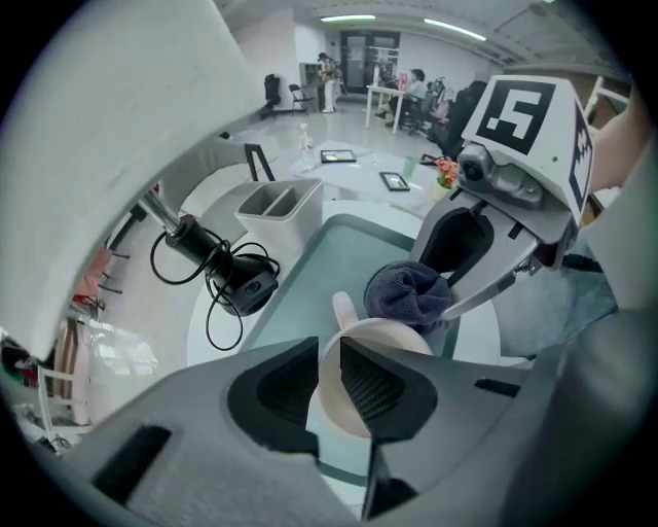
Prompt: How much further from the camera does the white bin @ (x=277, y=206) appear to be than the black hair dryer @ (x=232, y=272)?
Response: approximately 5.0 cm

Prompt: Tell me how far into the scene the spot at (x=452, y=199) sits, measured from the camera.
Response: approximately 11.9 cm

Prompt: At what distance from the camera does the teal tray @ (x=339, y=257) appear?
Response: approximately 23.5 cm

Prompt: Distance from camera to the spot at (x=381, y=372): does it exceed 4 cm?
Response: yes

